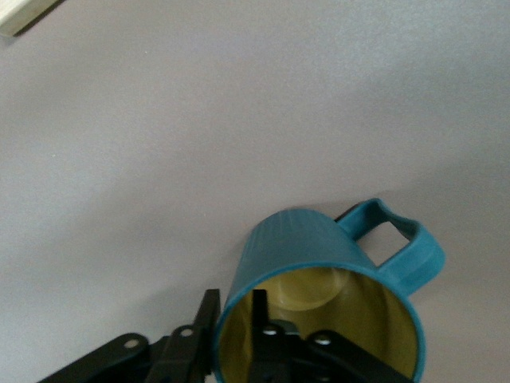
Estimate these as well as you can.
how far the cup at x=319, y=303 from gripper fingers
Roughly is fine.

About 6 centimeters from the cup at x=319, y=303.

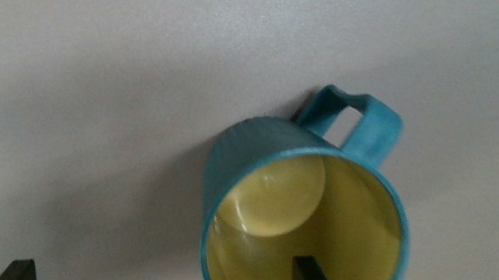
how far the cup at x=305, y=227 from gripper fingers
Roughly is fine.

About 13 centimeters from the cup at x=305, y=227.

